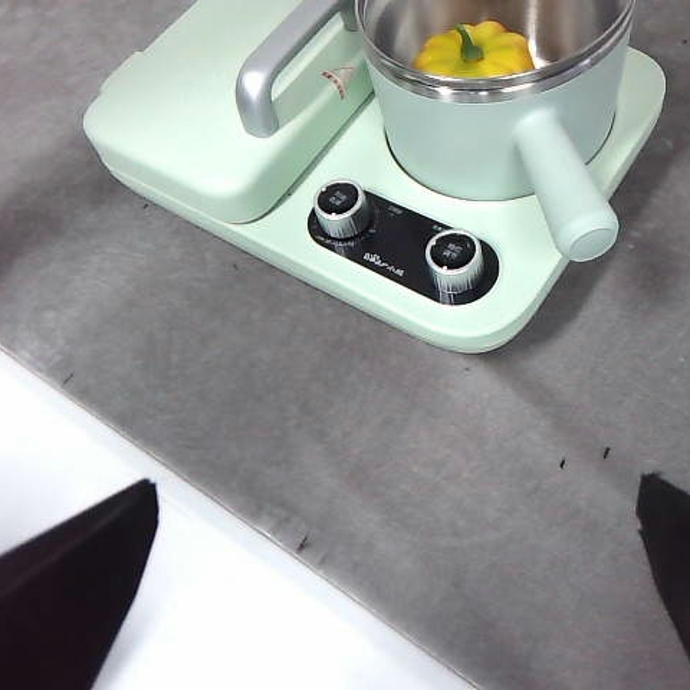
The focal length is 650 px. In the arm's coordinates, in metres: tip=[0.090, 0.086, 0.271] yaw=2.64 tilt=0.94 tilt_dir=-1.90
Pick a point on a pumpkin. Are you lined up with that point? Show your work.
Pumpkin: at (475, 51)
Going straight down, the gripper lands at: (503, 654)
Error right in the image ≈ 0.015 m, after correcting for the viewing angle (in raw pixels, the point is left of the landing spot)
Error up in the image ≈ 0.320 m
Image right, in the arm's axes = (cos(yaw), sin(yaw)) = (cos(2.64), sin(2.64)) = (-0.877, 0.481)
Image up, in the arm's axes = (-sin(yaw), cos(yaw)) = (-0.481, -0.877)
Move = error right * image right + error up * image up = 0.015 * (-0.877, 0.481) + 0.320 * (-0.481, -0.877) = (-0.167, -0.273) m
Goal = tip + move = (0.090, 0.086) + (-0.167, -0.273) = (-0.077, -0.187) m
Distance to move = sqrt((-0.167)^2 + (-0.273)^2) = 0.320 m
Lined up (within 0.02 m)? 0.320 >= 0.02, so no
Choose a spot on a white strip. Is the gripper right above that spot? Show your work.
White strip: at (98, 476)
Going straight down, the gripper lands at: (503, 654)
Error right in the image ≈ -0.254 m
Error up in the image ≈ 0.106 m
Image right, in the arm's axes = (cos(yaw), sin(yaw)) = (cos(2.64), sin(2.64)) = (-0.877, 0.481)
Image up, in the arm's axes = (-sin(yaw), cos(yaw)) = (-0.481, -0.877)
Move = error right * image right + error up * image up = -0.254 * (-0.877, 0.481) + 0.106 * (-0.481, -0.877) = (0.172, -0.215) m
Goal = tip + move = (0.090, 0.086) + (0.172, -0.215) = (0.262, -0.129) m
Distance to move = sqrt(0.172^2 + (-0.215)^2) = 0.275 m
Lined up (within 0.02 m)? 0.275 >= 0.02, so no
